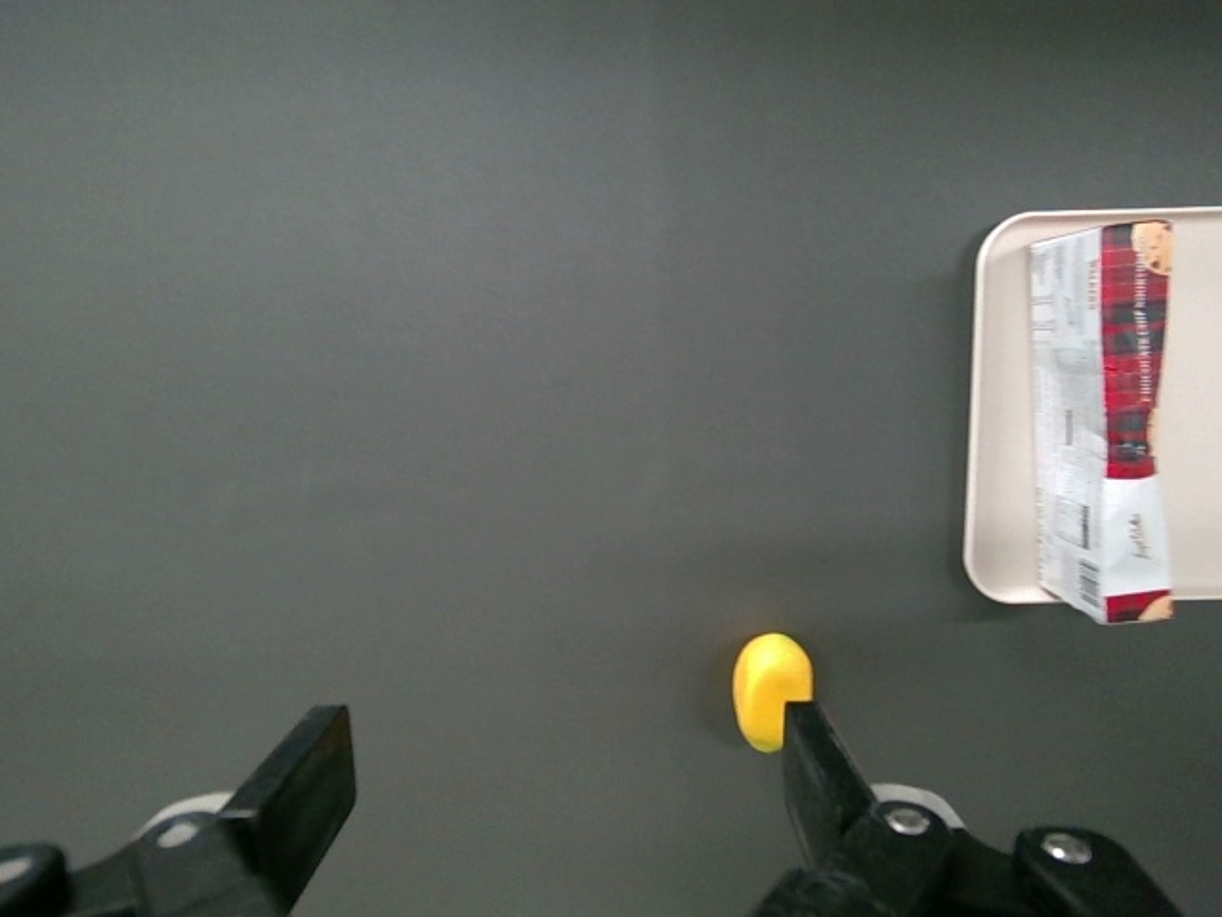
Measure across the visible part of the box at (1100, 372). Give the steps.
Actual span ≈ 23.1 cm
Endpoints: (1100, 228), (1100, 621)
Span in the image = 621 - 228 = 393 px
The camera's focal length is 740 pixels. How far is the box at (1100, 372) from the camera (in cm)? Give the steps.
Distance from the camera = focal length * actual span / span in the image = 740 * 23.1 / 393 = 43.5 cm
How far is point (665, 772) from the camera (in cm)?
54.0
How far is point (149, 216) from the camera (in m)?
0.492
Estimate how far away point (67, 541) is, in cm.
52.2
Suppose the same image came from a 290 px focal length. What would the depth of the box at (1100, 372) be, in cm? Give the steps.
Distance from the camera = focal length * actual span / span in the image = 290 * 23.1 / 393 = 17.0 cm
